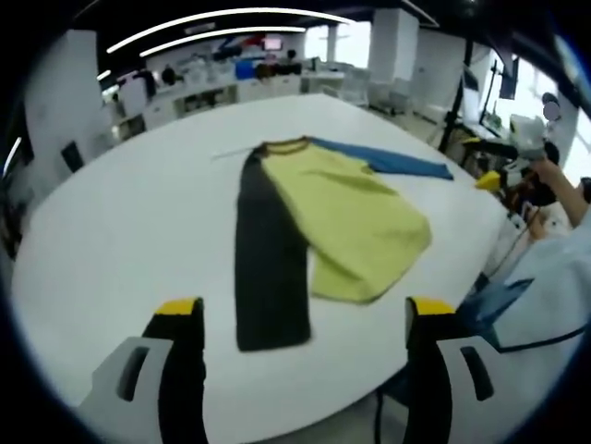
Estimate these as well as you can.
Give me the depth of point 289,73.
It's roughly 204.7 cm from the lens.
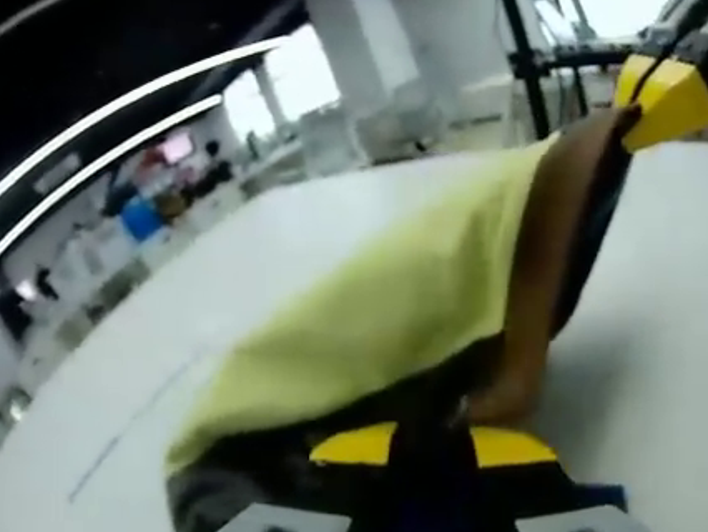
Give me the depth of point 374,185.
It's roughly 57.6 cm from the lens.
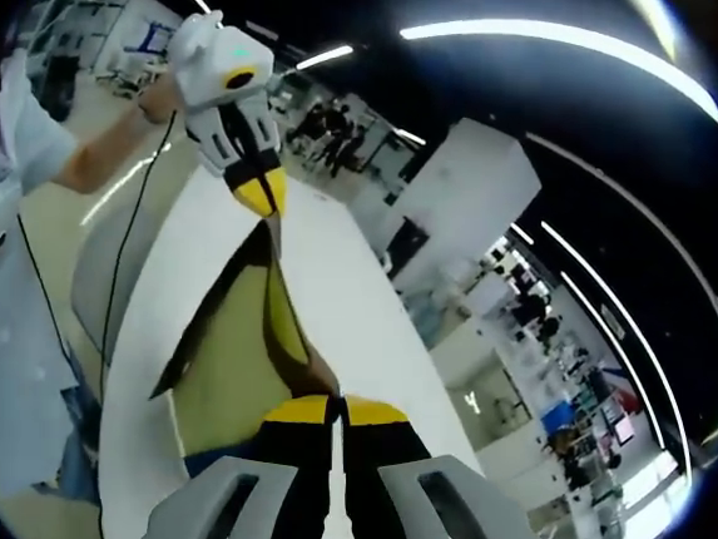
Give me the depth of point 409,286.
It's roughly 331.1 cm from the lens.
